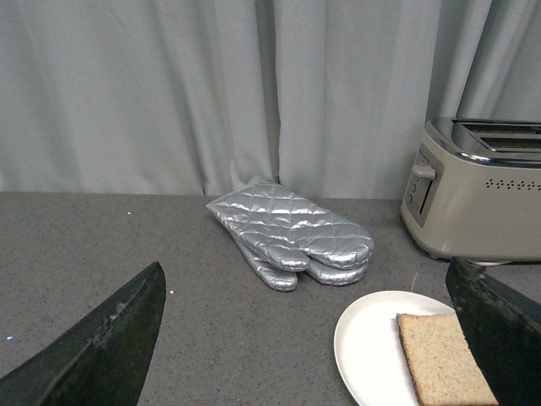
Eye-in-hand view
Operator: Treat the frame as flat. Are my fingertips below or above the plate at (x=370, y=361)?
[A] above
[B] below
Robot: A
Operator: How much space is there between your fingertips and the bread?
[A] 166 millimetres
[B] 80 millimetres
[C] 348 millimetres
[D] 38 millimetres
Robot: C
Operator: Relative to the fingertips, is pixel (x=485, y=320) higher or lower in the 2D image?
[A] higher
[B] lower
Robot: B
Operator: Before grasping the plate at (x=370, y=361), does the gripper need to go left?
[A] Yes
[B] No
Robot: B
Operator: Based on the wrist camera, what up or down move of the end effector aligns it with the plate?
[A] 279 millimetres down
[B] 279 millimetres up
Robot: A
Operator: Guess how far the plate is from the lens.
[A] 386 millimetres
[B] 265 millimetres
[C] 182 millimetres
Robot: A
